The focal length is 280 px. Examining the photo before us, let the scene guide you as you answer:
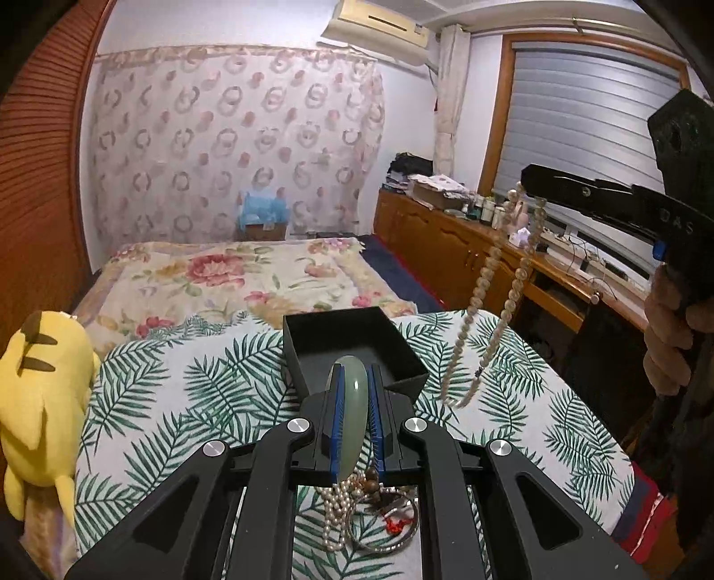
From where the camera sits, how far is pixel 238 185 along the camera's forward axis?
1.751m

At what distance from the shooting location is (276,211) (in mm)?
1901

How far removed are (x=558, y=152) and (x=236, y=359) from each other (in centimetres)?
201.0

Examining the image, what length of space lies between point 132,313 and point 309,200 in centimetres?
163.4

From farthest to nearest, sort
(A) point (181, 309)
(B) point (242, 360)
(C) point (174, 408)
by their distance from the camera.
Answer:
1. (A) point (181, 309)
2. (B) point (242, 360)
3. (C) point (174, 408)

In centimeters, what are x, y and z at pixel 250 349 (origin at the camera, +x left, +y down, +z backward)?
(13.6, 5.8, -33.0)

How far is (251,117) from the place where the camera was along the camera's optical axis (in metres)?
1.505

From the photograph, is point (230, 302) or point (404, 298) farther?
point (404, 298)

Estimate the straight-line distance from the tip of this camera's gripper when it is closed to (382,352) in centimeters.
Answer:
22.9

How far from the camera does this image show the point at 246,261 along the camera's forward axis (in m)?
1.151

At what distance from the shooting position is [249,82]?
1337 millimetres

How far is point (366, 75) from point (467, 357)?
2.240 meters

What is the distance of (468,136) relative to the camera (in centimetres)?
176.5

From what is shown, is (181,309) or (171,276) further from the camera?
(171,276)

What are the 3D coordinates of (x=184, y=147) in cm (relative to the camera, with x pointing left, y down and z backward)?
(118.8, -108.0, -139.6)

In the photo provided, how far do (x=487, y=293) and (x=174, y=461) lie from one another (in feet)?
5.082

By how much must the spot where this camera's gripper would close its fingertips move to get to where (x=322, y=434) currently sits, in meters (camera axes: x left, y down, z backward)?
(0.010, 0.006, 0.052)

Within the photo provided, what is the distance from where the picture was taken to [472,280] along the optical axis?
1505mm

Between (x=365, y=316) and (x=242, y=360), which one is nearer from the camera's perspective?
(x=242, y=360)

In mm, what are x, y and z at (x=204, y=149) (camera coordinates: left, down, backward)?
(1061, -1079, -1476)

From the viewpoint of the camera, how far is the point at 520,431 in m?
0.277

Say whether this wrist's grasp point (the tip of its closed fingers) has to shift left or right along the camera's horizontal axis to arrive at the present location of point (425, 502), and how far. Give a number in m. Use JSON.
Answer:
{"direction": "right", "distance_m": 0.017}

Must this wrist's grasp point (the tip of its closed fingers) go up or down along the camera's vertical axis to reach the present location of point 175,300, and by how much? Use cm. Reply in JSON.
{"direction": "up", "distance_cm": 4.5}

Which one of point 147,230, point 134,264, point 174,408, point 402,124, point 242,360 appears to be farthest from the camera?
point 402,124

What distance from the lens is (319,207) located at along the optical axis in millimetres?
2090

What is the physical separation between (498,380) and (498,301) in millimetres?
1155

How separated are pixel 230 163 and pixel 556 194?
2.049 m
